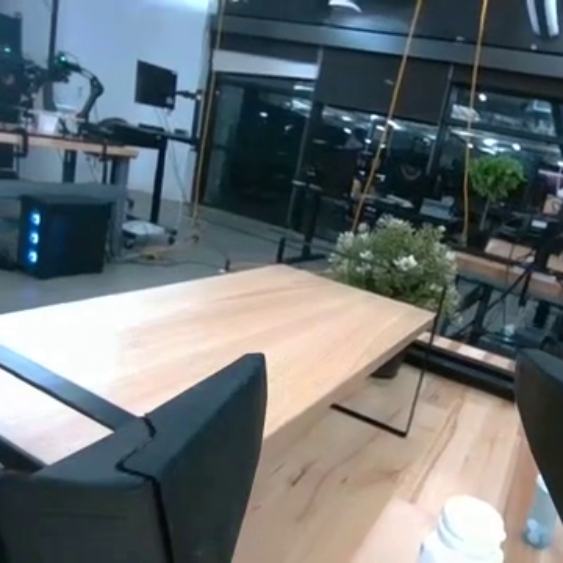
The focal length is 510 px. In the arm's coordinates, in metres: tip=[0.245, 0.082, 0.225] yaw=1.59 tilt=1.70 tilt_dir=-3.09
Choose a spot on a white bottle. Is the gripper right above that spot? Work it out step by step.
White bottle: pixel (466, 540)
Where the gripper would land: below the image
Error right in the image ≈ 0.100 m
Error up in the image ≈ 0.165 m
Image right, in the arm's axes = (cos(yaw), sin(yaw)) = (cos(1.59), sin(1.59)) = (-0.019, 1.000)
Image up, in the arm's axes = (-sin(yaw), cos(yaw)) = (-1.000, -0.019)
Move = error right × image right + error up × image up = 0.100 × (-0.019, 1.000) + 0.165 × (-1.000, -0.019) = (-0.167, 0.097) m
New position = tip + move = (0.245, 0.082) + (-0.167, 0.097) = (0.078, 0.179) m
Length of the move = √((-0.167)² + 0.097²) = 0.193 m
Lined up (within 0.02 m)? 0.193 ≥ 0.02, so no
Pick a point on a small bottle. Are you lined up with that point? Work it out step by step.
Small bottle: pixel (535, 540)
Where the gripper would land: below the image
Error right in the image ≈ 0.208 m
Error up in the image ≈ 0.277 m
Image right, in the arm's axes = (cos(yaw), sin(yaw)) = (cos(1.59), sin(1.59)) = (-0.019, 1.000)
Image up, in the arm's axes = (-sin(yaw), cos(yaw)) = (-1.000, -0.019)
Move = error right × image right + error up × image up = 0.208 × (-0.019, 1.000) + 0.277 × (-1.000, -0.019) = (-0.281, 0.203) m
New position = tip + move = (0.245, 0.082) + (-0.281, 0.203) = (-0.036, 0.285) m
Length of the move = √((-0.281)² + 0.203²) = 0.347 m
Lined up (within 0.02 m)? 0.347 ≥ 0.02, so no
